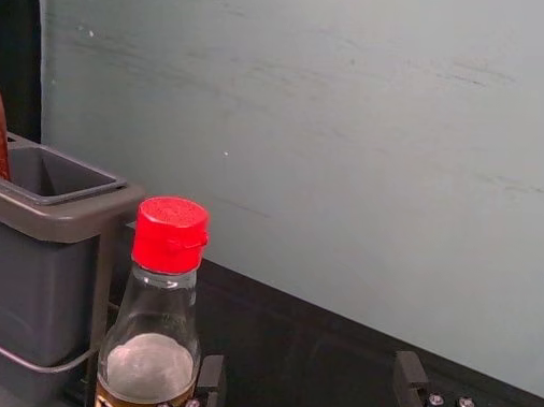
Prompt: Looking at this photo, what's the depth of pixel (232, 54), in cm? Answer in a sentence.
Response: Along the camera's viewing axis, pixel (232, 54) is 72.7cm out.

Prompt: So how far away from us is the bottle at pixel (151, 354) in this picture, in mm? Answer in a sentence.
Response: Relative to the camera, the bottle at pixel (151, 354) sits at a depth of 185mm.

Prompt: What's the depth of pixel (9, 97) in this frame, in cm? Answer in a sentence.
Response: In this image, the depth of pixel (9, 97) is roughly 83.6cm.

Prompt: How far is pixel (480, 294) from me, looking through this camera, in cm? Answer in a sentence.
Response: Pixel (480, 294) sits 68.1cm from the camera.

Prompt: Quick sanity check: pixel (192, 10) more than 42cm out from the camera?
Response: Yep

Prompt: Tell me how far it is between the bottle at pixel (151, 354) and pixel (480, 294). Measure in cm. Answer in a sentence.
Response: As the crow flies, the bottle at pixel (151, 354) to pixel (480, 294) is 63.9cm.

